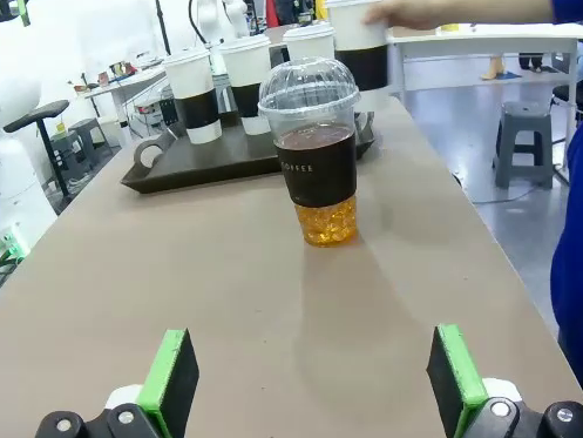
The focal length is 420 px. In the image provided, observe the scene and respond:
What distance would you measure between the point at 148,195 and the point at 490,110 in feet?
10.741

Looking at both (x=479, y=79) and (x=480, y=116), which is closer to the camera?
(x=480, y=116)

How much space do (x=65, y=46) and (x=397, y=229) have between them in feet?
11.865

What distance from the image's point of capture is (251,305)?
365 mm

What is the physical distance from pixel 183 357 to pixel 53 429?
0.158ft

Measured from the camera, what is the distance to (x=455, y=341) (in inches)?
4.56

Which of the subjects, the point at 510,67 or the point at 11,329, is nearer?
the point at 11,329

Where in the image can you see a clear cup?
(317, 164)

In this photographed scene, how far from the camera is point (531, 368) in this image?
0.247 m

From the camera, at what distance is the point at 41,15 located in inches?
111.54

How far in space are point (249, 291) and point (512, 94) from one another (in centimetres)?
390.1

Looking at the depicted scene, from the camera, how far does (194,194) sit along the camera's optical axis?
0.592m

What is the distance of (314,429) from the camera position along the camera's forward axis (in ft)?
0.815

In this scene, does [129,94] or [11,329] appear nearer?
[11,329]

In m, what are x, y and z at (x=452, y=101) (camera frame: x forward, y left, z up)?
(3.518, -1.426, 1.053)

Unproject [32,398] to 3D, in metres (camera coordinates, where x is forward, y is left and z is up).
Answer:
(0.300, 0.228, -0.155)

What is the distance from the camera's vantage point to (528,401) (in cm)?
22.7

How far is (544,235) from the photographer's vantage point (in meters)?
1.685
